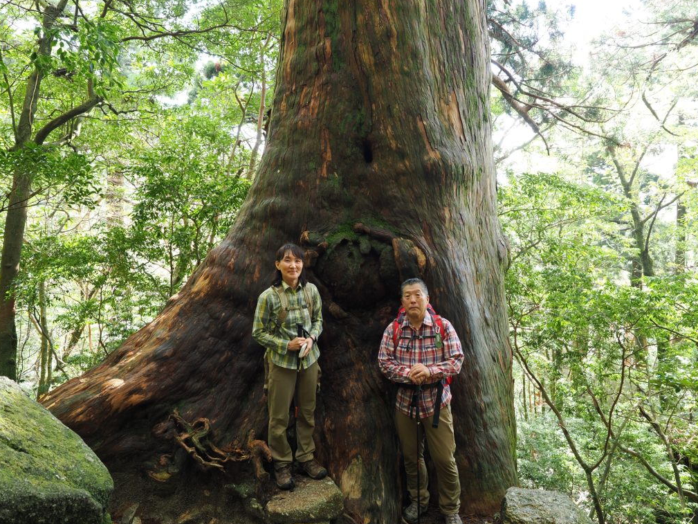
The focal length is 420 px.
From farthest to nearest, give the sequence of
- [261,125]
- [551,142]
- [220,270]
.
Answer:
[551,142] → [261,125] → [220,270]

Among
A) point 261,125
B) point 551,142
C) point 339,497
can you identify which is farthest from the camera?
point 551,142

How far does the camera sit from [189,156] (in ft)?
20.6

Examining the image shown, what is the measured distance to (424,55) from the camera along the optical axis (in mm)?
3760

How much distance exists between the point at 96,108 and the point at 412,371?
39.8ft

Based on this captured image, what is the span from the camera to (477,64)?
14.9 ft

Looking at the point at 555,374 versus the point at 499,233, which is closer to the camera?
the point at 499,233

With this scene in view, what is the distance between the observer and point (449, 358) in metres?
2.88

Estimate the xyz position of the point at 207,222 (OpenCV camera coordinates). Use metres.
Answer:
(-2.02, -0.56, 6.06)

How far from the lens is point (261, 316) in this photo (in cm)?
293

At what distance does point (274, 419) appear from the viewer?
2925 mm

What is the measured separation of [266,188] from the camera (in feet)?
12.5

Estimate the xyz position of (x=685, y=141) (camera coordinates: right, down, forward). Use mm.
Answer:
(10162, -3630, 12733)

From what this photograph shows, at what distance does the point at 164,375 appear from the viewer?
3159 mm

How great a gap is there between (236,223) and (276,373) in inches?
60.6

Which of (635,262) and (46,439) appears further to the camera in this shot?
(635,262)

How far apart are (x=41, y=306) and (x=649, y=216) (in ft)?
53.2

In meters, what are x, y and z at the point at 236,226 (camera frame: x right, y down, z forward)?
(-1.01, -0.32, 3.80)

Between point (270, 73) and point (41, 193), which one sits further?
point (270, 73)

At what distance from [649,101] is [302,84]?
14.4 metres

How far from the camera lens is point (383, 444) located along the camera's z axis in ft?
10.7

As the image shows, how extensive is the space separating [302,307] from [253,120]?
10.8 meters

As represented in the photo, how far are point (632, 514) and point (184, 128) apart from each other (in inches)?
338
